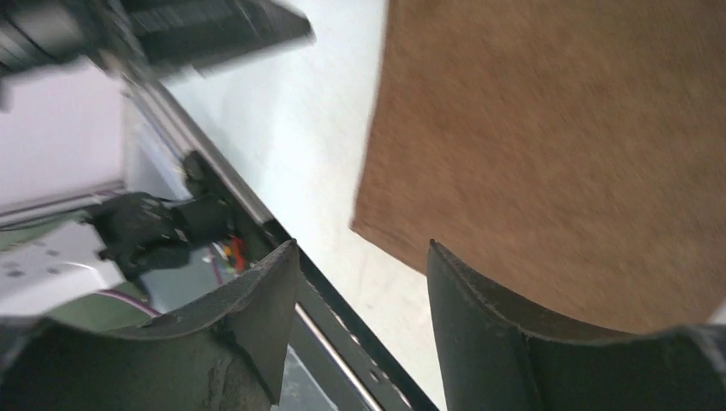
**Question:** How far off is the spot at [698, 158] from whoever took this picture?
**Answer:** Approximately 17.9 cm

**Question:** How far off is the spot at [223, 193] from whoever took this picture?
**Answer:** Approximately 47.4 cm

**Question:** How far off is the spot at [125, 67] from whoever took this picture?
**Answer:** Approximately 17.3 cm

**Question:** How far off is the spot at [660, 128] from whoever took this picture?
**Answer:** Approximately 18.5 cm

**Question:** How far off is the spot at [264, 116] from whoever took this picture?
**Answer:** Approximately 39.1 cm

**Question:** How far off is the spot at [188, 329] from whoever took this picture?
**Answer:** Approximately 6.4 cm

